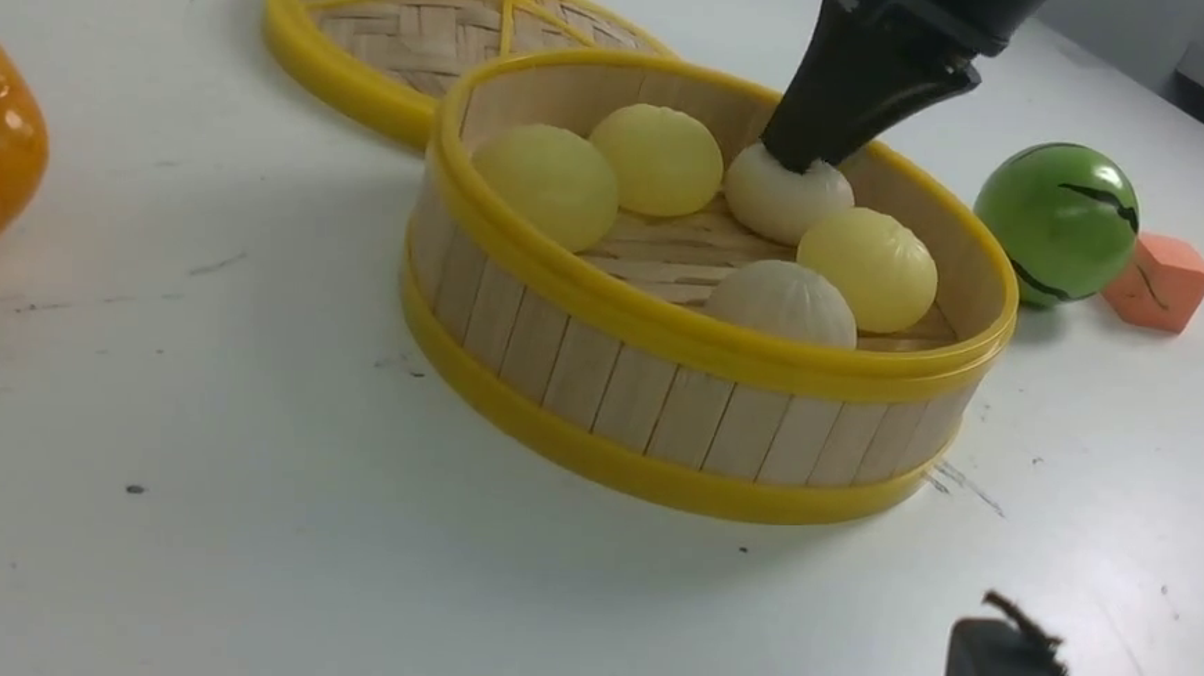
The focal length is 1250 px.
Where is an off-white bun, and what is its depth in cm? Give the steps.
Position in the image: (779, 199)
Edge pixels: (724, 178), (834, 212)
Span in pixels = sqrt((834 - 724)**2 + (212 - 178)**2) = 115 px
True span ~ 4.6 cm
Distance = focal length * true span / span in pixels = 1250 * 4.6 / 115 = 50.0 cm
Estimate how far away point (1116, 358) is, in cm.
59.8
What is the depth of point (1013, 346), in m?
0.57
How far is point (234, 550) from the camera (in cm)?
32.9
